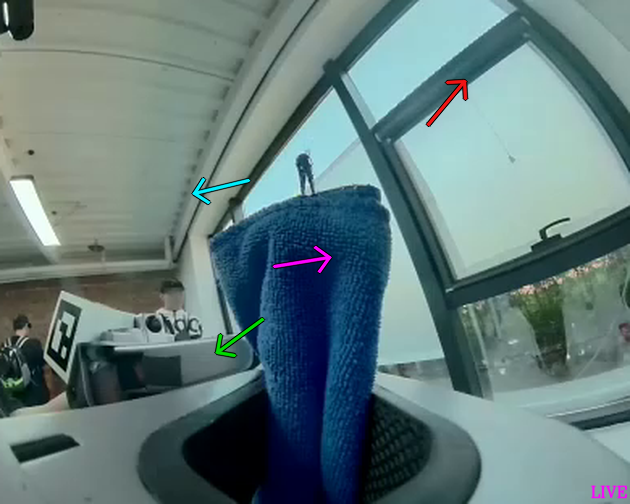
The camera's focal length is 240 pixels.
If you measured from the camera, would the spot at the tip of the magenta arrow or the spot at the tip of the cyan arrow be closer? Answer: The spot at the tip of the magenta arrow.
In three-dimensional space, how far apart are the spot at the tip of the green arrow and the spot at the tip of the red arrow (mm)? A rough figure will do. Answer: About 1287mm.
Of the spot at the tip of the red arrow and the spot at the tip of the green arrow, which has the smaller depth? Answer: The spot at the tip of the green arrow.
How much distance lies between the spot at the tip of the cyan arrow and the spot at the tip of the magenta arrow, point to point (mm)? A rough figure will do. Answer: About 2782mm.
